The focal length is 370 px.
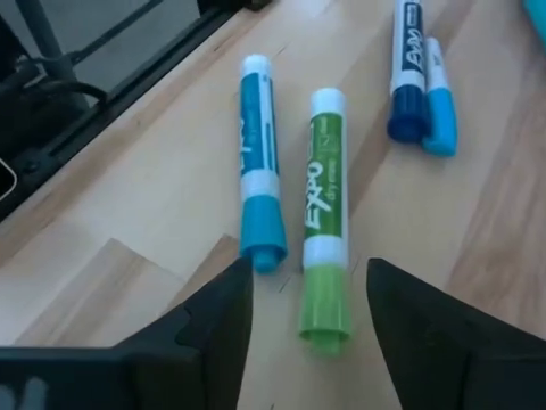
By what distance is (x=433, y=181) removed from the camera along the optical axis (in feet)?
0.53

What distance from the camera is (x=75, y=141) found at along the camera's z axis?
195 mm

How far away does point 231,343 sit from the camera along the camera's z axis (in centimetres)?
7.6

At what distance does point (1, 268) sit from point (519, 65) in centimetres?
27.5

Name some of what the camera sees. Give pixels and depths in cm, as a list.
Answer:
- green marker [324, 216]: 13.8 cm

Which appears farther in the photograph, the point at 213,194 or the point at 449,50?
the point at 449,50

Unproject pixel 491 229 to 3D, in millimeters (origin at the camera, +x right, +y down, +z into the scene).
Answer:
(88, 10, 147)

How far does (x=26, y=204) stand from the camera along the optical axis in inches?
6.89

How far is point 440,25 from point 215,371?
243 mm

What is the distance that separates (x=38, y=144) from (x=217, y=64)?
0.11m

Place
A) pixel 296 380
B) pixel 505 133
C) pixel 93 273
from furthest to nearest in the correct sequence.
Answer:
pixel 505 133, pixel 93 273, pixel 296 380

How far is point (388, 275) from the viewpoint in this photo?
0.09 meters

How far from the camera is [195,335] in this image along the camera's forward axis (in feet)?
0.20

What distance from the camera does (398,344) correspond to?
0.274 ft

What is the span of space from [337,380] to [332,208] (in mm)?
59

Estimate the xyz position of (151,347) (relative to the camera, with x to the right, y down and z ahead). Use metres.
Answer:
(-0.019, 0.023, 0.058)

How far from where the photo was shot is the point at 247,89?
183mm

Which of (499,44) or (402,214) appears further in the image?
(499,44)
